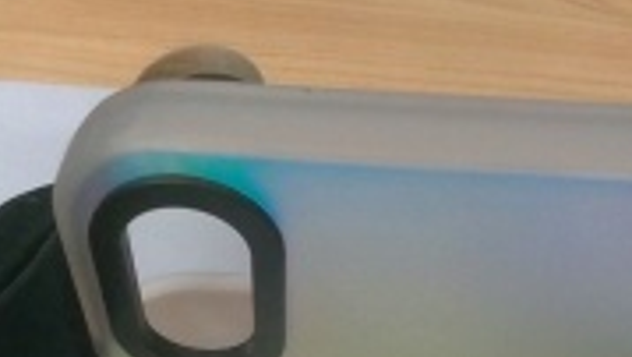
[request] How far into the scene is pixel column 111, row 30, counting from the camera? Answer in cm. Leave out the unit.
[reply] 30.4
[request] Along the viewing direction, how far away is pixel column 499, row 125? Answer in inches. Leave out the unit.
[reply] 2.6
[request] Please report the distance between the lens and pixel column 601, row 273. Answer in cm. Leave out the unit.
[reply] 7.2
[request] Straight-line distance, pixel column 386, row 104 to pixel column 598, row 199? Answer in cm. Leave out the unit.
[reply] 2.0
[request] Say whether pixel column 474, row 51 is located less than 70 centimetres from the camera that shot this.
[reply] yes
